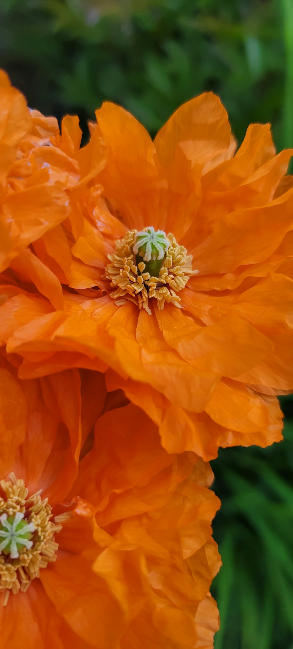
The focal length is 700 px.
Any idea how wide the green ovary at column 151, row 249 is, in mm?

Looks like 9mm.

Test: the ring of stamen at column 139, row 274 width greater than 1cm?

yes

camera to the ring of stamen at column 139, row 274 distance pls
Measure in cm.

The depth is 19.7cm.

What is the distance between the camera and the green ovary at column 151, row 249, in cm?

It's roughly 19.3cm from the lens.

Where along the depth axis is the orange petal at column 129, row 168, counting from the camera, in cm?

I'd estimate 19.3cm.

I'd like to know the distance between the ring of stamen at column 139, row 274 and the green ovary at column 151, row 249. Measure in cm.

I get 0.8cm.

